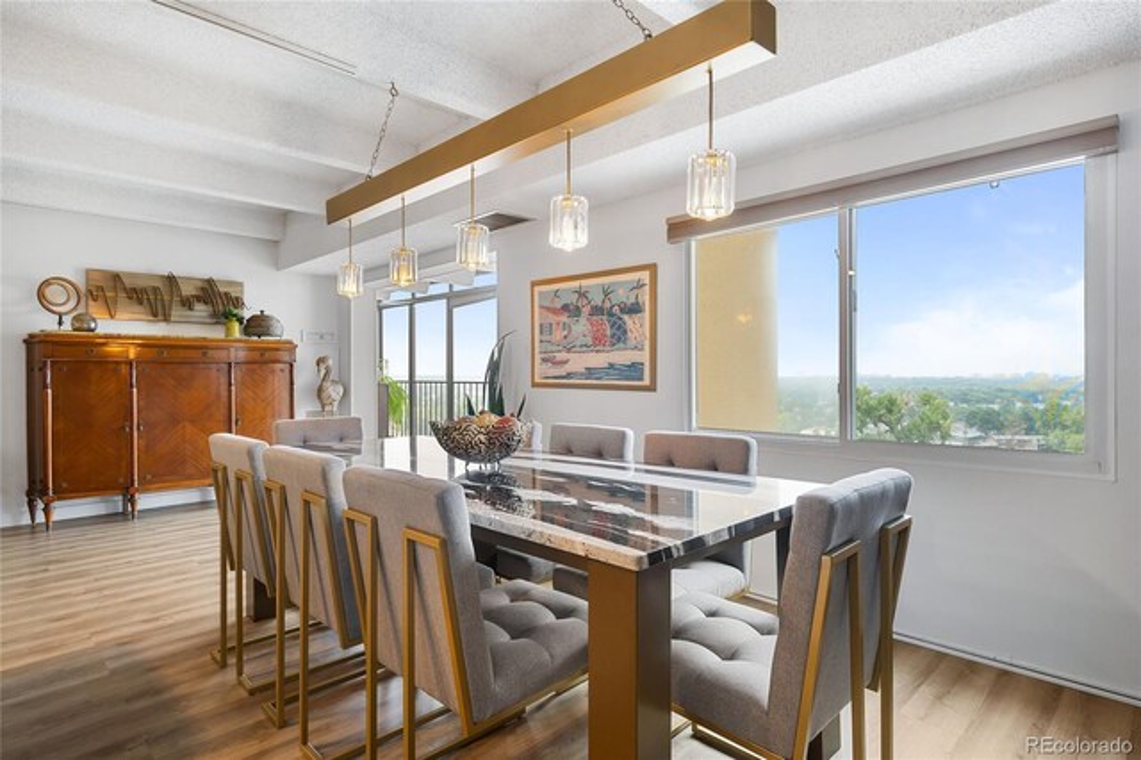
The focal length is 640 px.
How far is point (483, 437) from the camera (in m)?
2.330
